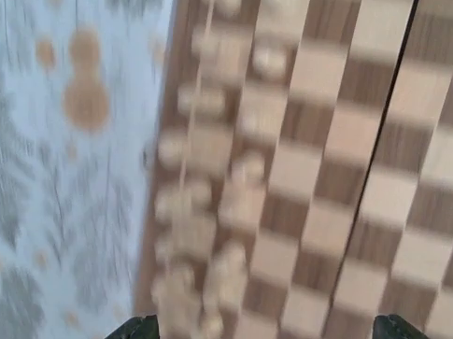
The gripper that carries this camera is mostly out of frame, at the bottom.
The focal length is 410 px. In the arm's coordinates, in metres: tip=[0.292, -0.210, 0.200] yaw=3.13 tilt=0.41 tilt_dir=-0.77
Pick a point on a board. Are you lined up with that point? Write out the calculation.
Board: at (382, 201)
Going straight down, the gripper lands at: (344, 203)
Offset right in the picture ≈ 0.023 m
Offset up in the picture ≈ 0.002 m
Picture right, in the arm's axes = (cos(yaw), sin(yaw)) = (cos(3.13), sin(3.13)) = (-1.000, 0.012)
Picture up, in the arm's axes = (-sin(yaw), cos(yaw)) = (-0.012, -1.000)
Move = offset right · picture right + offset up · picture up = 0.023 · (-1.000, 0.012) + 0.002 · (-0.012, -1.000) = (-0.023, -0.002) m
New position = tip + move = (0.292, -0.210) + (-0.023, -0.002) = (0.269, -0.212) m
Length of the move = √((-0.023)² + (-0.002)²) = 0.023 m
Lined up (within 0.02 m)? 0.023 ≥ 0.02, so no
